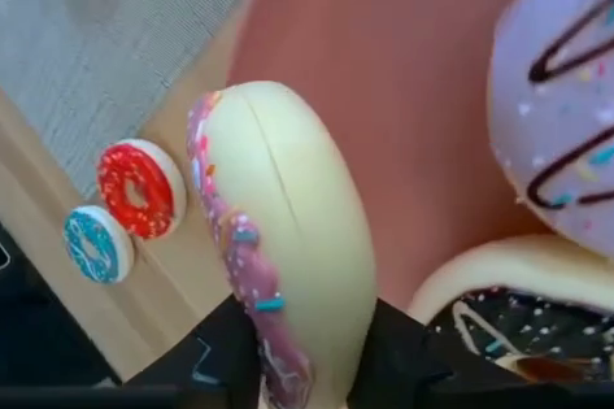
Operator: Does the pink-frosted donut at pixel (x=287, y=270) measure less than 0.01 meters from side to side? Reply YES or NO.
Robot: NO.
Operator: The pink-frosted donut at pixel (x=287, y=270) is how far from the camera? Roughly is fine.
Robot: 0.07 meters.
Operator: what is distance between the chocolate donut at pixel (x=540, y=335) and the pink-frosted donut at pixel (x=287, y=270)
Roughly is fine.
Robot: 0.07 meters.
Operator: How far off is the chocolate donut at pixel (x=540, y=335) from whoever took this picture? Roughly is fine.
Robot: 0.10 meters.
